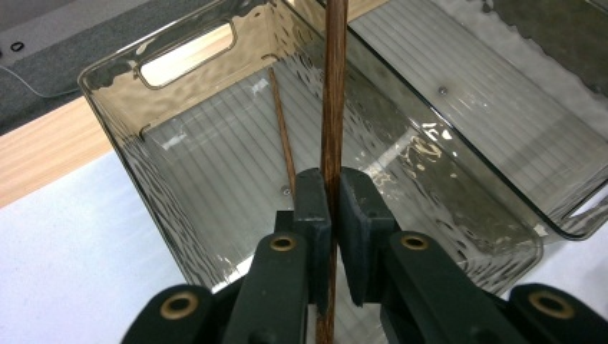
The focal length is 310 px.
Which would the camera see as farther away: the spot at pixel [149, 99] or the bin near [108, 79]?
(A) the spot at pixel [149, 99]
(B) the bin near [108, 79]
A
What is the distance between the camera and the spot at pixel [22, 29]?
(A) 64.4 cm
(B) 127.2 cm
B
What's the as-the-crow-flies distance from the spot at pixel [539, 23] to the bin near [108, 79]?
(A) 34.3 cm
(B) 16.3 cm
A
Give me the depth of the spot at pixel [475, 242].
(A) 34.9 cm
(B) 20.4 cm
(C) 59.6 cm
B
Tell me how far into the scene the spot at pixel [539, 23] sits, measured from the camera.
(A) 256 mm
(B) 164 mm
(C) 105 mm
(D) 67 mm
A
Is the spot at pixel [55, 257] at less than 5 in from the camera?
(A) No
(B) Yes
A
